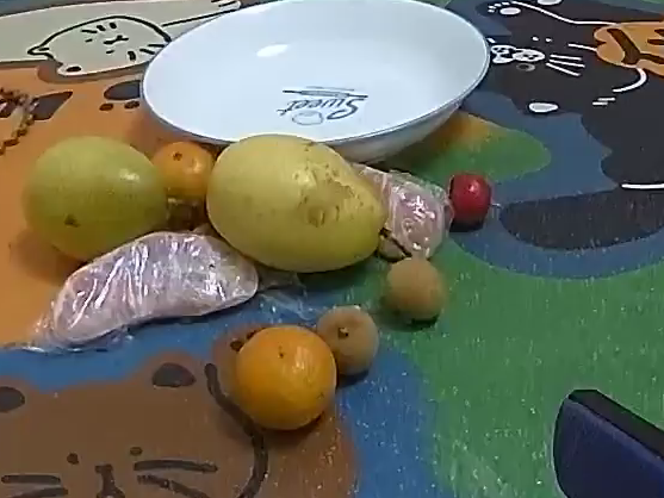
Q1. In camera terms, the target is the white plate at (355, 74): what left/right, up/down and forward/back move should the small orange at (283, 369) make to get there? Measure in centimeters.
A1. right by 5.2; up by 13.8; forward by 24.7

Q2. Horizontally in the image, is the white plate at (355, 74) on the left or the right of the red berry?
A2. left

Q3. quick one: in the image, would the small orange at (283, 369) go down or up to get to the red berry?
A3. up

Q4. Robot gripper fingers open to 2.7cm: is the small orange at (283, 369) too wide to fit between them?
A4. yes

